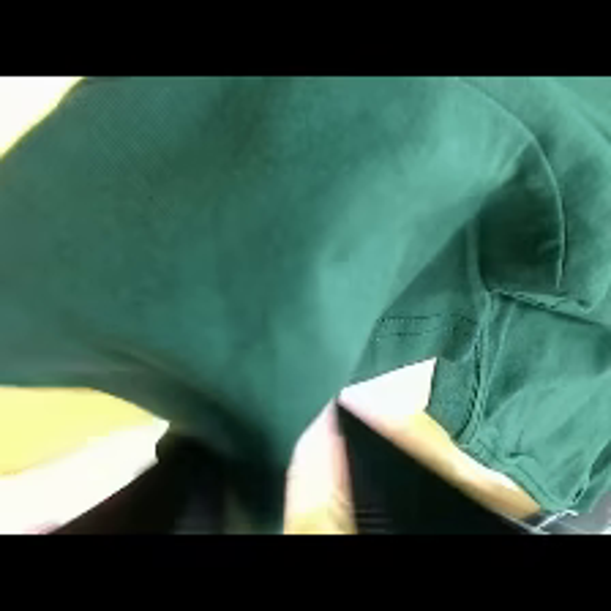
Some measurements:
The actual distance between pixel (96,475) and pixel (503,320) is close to 17.0 cm.
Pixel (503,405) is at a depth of 28.7 cm.
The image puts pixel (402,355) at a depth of 23.8 cm.
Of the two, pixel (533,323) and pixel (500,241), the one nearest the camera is pixel (500,241).
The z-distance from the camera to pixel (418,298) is 22.9 cm.
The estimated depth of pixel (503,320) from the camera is 26.9 cm.
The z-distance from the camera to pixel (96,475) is 19.1 cm.
